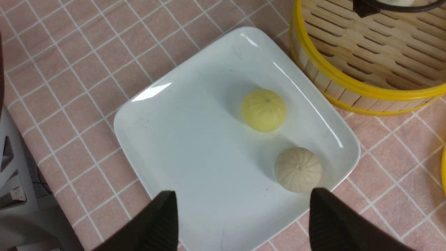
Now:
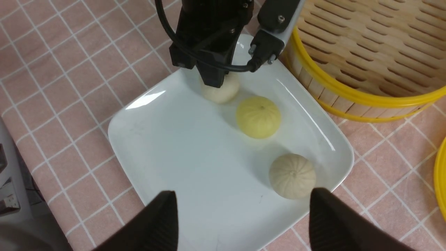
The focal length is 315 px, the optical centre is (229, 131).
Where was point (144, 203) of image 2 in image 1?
[150, 196]
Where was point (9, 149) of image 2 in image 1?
[16, 141]
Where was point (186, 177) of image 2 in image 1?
[192, 170]
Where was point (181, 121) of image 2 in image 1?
[186, 114]
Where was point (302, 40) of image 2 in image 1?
[308, 32]
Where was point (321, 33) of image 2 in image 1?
[328, 26]
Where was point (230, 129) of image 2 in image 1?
[236, 122]
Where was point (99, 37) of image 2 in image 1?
[104, 30]
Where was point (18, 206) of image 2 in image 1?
[25, 199]
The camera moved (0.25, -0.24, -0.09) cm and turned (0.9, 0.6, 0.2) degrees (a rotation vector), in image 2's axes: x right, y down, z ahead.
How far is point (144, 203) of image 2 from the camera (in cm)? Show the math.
Same point in image 1: (150, 196)
Lens distortion: small
Without the rotation = (150, 196) rotated by (-0.9, -0.6, -0.2) degrees = (146, 202)
Shift in x = 146 - 144 = 2 px, too small to triangulate
Depth by eye ~ 38.8 cm
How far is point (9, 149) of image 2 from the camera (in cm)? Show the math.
Same point in image 1: (16, 141)
Lens distortion: small
Without the rotation = (16, 141) rotated by (-0.9, -0.6, -0.2) degrees = (11, 147)
Shift in x = 11 - 9 = 2 px, too small to triangulate
Depth by eye ~ 46.4 cm
